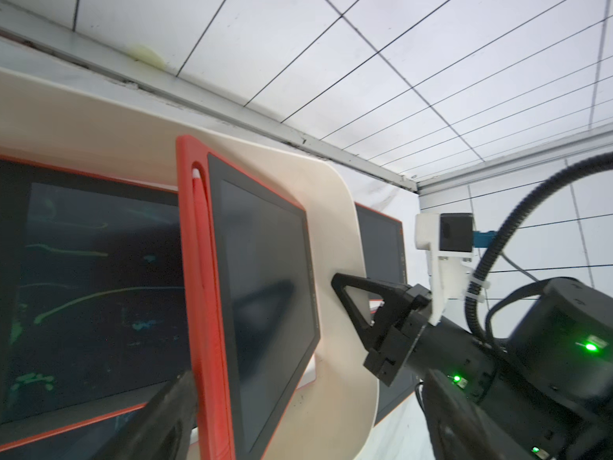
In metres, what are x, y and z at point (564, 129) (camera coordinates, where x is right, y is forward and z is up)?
(0.424, 0.447, 0.156)

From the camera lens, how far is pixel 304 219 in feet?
0.962

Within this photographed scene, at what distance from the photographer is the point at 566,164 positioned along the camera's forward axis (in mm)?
516

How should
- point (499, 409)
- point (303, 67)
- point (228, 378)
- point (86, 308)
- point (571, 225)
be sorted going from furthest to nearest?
point (571, 225) → point (303, 67) → point (499, 409) → point (86, 308) → point (228, 378)

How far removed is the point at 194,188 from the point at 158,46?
0.189 meters

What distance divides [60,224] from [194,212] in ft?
0.353

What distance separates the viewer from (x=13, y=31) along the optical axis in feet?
0.569

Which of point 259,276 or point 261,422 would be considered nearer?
point 261,422

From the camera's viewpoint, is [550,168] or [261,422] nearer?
[261,422]

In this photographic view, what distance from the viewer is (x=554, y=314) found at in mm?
184

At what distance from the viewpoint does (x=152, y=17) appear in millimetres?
200

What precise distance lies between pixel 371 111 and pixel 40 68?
323mm

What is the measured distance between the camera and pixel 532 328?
19.5 cm

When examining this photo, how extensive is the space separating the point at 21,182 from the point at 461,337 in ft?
1.086

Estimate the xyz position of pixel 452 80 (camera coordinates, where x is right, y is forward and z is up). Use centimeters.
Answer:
(16.7, 30.9, 16.1)

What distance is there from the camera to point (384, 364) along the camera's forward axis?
0.239 metres

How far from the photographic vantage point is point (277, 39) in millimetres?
232

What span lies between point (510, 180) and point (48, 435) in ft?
2.454

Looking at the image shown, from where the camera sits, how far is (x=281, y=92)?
0.977 feet

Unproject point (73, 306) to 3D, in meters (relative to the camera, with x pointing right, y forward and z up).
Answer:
(-0.138, 0.151, -0.042)

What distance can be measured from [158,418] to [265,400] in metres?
0.082

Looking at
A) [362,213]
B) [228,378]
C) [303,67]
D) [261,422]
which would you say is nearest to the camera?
[228,378]
